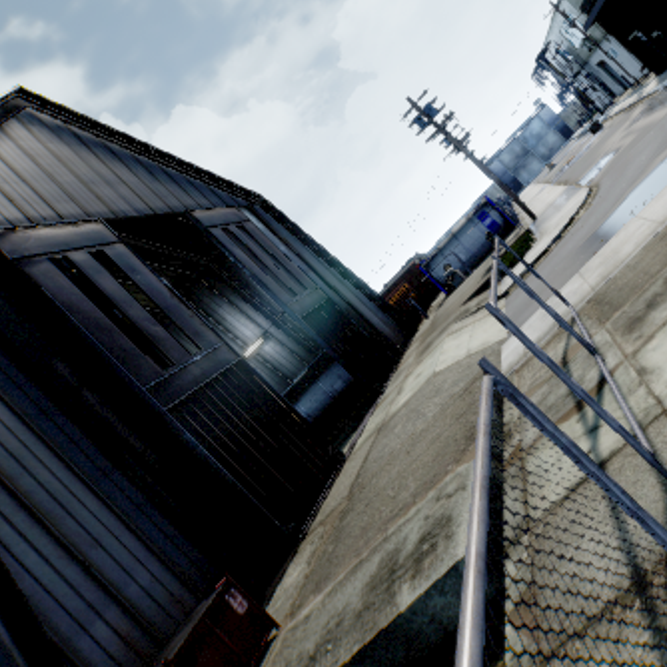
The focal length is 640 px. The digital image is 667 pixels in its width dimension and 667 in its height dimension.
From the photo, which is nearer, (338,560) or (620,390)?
(620,390)

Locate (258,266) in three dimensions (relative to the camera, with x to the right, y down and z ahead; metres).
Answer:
(-2.97, -2.88, 26.20)

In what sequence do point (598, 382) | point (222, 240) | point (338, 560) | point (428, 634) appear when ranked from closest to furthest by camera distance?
point (428, 634) < point (598, 382) < point (338, 560) < point (222, 240)

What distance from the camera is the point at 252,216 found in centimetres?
3081

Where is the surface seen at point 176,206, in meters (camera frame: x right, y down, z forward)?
(-6.12, -5.15, 25.35)

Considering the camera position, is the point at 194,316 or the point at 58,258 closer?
the point at 58,258

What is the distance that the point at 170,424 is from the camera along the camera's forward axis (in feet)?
51.0

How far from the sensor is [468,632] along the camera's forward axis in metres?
1.70

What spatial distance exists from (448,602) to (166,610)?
6.79 meters

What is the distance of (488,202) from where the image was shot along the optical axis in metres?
42.3

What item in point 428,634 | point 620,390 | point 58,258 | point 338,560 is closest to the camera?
point 428,634

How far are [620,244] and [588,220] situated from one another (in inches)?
309

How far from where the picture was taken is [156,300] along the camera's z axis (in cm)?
1892

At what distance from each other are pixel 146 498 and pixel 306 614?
4.73 metres

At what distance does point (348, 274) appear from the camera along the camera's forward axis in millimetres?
34385

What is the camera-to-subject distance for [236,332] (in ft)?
119

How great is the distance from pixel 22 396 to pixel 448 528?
925 centimetres

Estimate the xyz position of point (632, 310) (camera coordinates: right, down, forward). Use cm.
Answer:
(471, -40, 974)

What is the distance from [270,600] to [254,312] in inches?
922

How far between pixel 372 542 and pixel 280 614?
2678mm

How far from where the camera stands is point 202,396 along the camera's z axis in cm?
1720

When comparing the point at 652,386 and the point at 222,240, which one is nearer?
the point at 652,386

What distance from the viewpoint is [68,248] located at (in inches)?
693
